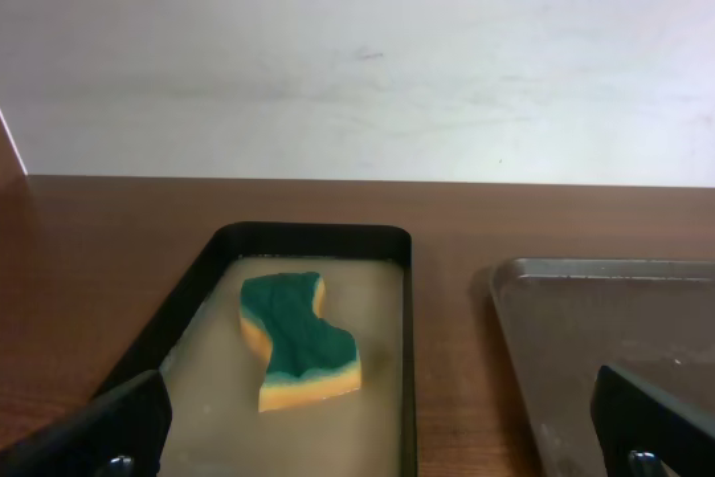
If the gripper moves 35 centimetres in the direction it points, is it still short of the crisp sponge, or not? No.
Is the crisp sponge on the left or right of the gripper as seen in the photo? Left.
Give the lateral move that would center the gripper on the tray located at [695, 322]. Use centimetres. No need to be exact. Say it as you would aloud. Right twenty-six centimetres.
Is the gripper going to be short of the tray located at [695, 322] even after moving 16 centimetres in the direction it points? Yes.
